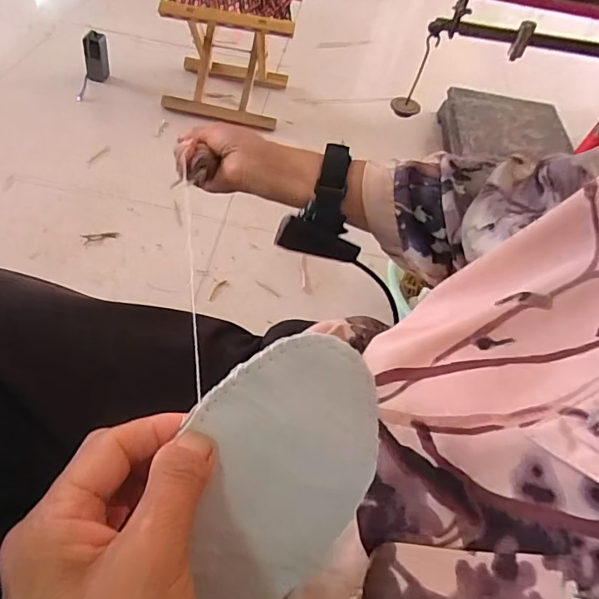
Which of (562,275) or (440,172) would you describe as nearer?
(562,275)

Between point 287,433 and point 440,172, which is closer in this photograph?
point 287,433

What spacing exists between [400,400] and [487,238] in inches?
5.39

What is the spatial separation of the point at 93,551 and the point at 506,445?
0.517 feet

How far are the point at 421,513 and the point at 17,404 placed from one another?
206 mm

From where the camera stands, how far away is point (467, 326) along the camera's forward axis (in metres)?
0.251

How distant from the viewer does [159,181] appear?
107.1 centimetres

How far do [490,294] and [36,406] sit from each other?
0.836ft

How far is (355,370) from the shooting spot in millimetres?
210

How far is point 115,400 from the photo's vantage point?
0.273 metres

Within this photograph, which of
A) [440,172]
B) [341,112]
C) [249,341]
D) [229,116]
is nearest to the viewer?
[249,341]

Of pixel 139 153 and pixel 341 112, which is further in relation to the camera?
pixel 341 112

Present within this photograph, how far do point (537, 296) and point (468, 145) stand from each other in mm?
1125

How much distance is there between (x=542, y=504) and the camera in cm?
19.5

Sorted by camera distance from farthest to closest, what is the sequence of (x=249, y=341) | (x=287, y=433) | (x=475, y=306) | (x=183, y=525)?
(x=249, y=341) → (x=475, y=306) → (x=287, y=433) → (x=183, y=525)

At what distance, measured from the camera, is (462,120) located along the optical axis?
132.4cm

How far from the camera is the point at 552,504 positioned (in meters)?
0.193

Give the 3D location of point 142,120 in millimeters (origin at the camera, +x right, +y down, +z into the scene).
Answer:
(-435, -494, 1211)

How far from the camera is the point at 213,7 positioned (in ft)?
3.559

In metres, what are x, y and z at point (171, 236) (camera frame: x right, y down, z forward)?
(-0.281, -0.139, 0.982)

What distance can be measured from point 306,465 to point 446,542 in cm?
6.3

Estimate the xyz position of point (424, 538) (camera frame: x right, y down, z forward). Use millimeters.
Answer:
(47, 94, 208)

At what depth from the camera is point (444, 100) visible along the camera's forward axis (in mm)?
1496
